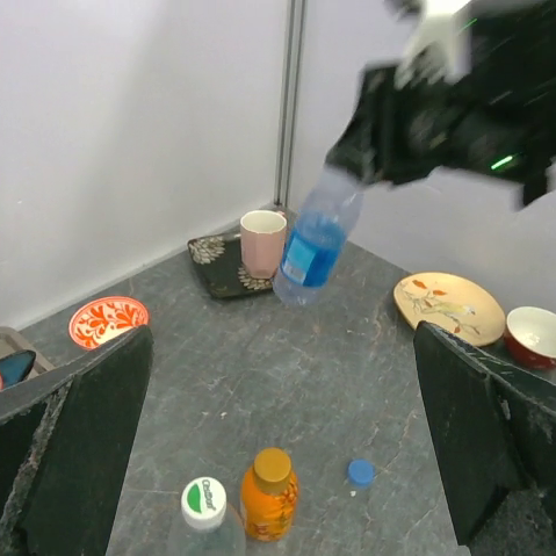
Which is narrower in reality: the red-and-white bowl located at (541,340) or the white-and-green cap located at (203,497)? the white-and-green cap
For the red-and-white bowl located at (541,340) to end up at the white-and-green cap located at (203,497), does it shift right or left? left
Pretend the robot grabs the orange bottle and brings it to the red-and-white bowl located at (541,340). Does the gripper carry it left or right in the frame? right
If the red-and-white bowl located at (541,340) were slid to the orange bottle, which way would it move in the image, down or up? down
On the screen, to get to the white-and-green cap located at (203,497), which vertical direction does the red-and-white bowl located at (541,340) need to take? down
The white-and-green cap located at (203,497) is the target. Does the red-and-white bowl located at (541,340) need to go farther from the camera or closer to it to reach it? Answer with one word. closer
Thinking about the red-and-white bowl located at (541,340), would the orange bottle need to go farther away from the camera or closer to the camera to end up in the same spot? farther
